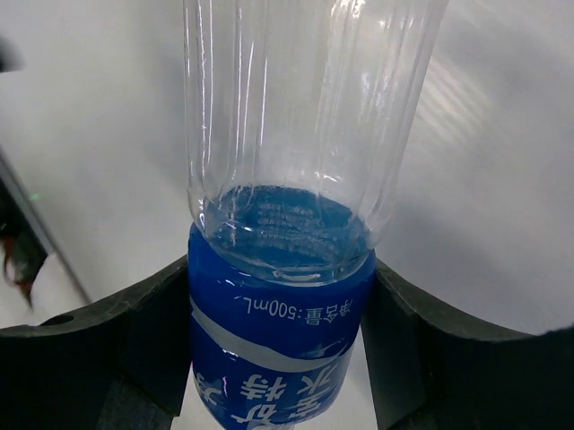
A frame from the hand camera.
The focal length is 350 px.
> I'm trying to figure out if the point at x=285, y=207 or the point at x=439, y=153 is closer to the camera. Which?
the point at x=285, y=207
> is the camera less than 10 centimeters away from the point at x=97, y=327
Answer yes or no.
yes
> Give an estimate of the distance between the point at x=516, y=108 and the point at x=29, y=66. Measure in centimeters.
45.8 centimeters
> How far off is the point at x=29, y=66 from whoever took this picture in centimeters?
37.6 centimeters
